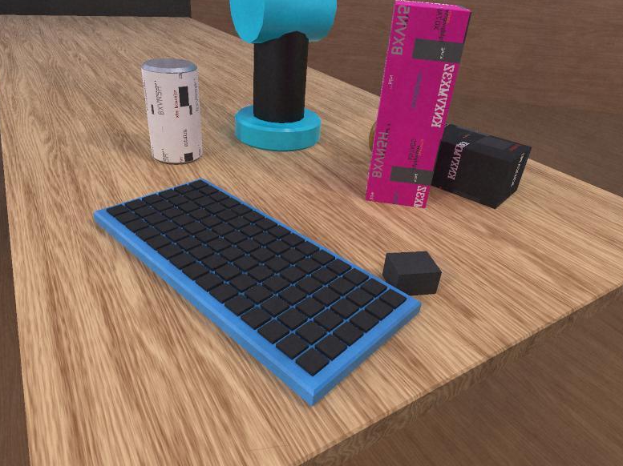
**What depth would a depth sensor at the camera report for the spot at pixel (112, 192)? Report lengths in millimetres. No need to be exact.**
503

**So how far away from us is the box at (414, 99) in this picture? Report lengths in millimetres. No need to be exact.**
463

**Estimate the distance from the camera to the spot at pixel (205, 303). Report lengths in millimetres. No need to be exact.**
337

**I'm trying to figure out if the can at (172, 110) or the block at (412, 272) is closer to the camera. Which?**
block

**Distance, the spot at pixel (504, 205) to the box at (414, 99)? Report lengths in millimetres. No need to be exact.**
190

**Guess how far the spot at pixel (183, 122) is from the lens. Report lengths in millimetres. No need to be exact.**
551

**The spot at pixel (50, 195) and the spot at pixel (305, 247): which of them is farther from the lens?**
spot at pixel (50, 195)

